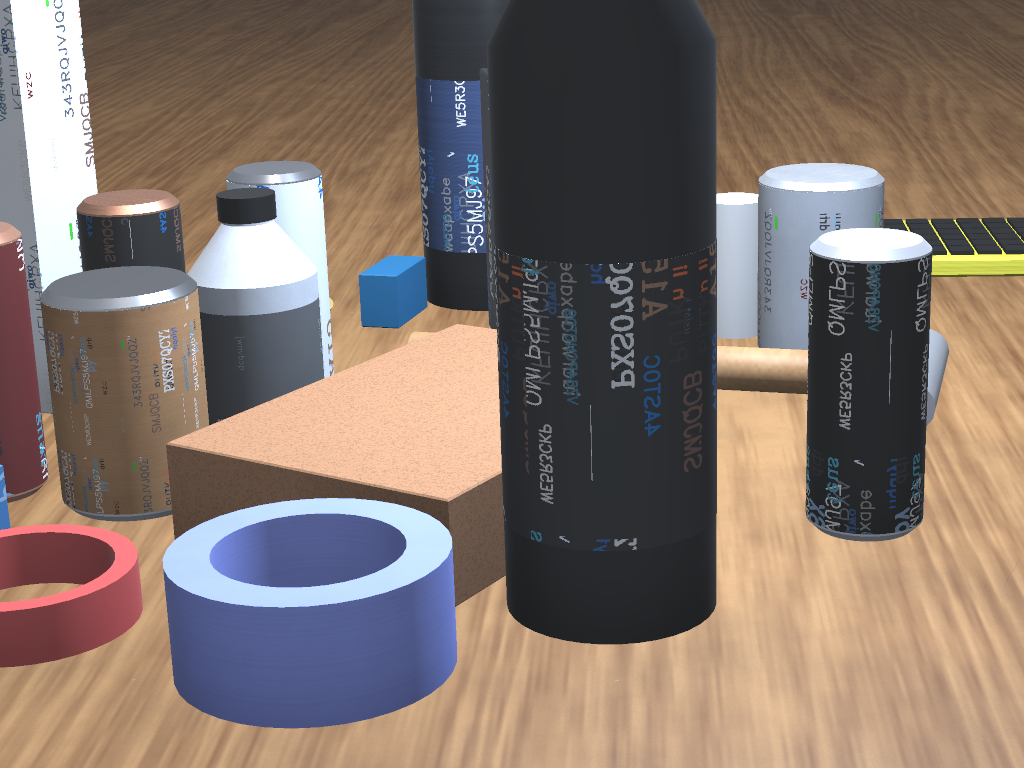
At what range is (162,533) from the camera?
0.862m

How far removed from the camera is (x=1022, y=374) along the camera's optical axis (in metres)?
1.061

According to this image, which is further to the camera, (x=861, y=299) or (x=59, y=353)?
(x=59, y=353)

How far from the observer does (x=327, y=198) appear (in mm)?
1643

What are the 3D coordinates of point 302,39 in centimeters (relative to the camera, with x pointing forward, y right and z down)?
(293.2, -33.5, -55.1)

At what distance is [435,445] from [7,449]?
0.227 meters

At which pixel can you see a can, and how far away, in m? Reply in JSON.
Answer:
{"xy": [867, 382], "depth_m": 0.798}

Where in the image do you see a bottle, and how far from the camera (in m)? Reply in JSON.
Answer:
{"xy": [255, 307], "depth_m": 0.920}

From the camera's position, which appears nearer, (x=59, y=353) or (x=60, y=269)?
(x=59, y=353)

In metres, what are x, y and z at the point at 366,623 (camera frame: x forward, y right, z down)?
(0.664, -0.053, 0.087)

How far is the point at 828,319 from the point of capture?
0.800 m

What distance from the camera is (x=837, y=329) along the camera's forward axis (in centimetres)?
79.7

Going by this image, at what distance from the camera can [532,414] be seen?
71.4 centimetres

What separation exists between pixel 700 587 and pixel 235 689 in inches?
7.59

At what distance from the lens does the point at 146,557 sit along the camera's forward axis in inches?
32.82

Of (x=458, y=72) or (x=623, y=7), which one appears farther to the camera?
(x=458, y=72)

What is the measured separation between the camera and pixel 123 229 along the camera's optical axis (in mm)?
935

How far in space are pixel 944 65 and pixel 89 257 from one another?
1664 mm

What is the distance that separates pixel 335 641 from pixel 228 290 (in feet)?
0.994
